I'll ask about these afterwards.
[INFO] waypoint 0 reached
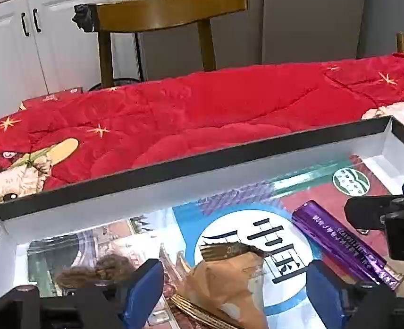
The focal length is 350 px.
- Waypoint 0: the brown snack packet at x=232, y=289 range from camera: 15.7 centimetres
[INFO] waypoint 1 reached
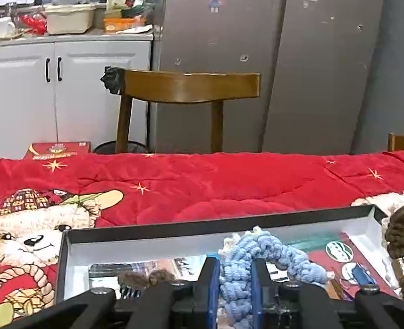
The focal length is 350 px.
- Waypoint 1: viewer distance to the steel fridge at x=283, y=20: 125.2 centimetres
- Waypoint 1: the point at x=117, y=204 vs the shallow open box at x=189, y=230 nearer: the shallow open box at x=189, y=230
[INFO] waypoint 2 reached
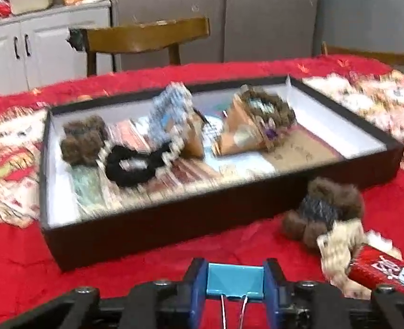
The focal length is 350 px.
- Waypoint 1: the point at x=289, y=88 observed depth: 138.7 centimetres
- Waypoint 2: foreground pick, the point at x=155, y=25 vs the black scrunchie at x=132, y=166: the black scrunchie at x=132, y=166
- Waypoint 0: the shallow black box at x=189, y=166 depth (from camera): 23.8 centimetres
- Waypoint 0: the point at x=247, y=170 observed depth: 25.0 centimetres
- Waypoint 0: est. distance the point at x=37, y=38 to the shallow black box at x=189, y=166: 147.0 centimetres
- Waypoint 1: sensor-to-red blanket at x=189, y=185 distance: 43.8 centimetres
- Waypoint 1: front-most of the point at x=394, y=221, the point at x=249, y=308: the point at x=249, y=308
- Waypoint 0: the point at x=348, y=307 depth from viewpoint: 9.6 centimetres
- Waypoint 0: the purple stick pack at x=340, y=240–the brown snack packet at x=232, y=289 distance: 8.3 centimetres
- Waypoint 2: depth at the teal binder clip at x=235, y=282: 13.4 centimetres
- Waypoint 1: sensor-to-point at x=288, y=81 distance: 137.0 centimetres
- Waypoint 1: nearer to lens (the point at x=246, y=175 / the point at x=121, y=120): the point at x=246, y=175
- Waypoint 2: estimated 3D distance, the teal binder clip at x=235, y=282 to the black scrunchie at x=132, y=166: 18.2 centimetres
